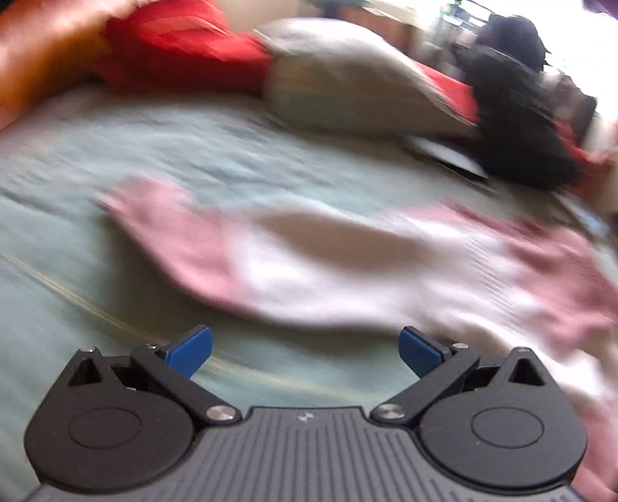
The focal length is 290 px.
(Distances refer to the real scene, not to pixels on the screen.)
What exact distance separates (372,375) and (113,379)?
0.166m

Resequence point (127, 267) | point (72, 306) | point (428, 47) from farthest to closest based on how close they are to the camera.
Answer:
point (428, 47) → point (127, 267) → point (72, 306)

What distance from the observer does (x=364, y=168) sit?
41.5 cm

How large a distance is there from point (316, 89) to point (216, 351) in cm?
49.4

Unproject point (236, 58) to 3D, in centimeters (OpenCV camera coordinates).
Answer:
(-16.2, -47.3, 53.9)

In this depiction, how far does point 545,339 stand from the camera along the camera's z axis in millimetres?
228

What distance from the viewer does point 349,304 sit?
0.214 metres

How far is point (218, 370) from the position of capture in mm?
168

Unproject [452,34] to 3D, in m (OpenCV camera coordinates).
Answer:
(0.889, -1.371, 1.163)

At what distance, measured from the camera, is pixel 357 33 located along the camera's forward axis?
0.575m

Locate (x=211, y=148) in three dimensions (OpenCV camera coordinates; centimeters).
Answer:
(-13.4, -15.9, 37.2)

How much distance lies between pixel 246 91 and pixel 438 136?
1.517 feet

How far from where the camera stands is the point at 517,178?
53.8 centimetres

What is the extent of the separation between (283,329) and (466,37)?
1.817m

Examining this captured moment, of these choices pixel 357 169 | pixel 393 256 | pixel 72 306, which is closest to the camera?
pixel 72 306

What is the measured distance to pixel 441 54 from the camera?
136.6 cm

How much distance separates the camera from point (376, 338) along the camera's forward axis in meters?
0.208

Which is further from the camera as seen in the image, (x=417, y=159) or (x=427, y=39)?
(x=427, y=39)

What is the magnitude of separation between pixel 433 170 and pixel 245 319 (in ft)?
1.462

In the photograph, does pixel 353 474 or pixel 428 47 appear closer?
pixel 353 474

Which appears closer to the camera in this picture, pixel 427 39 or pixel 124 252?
pixel 124 252

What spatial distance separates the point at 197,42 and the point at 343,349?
0.751 metres

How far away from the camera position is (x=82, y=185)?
0.265 metres
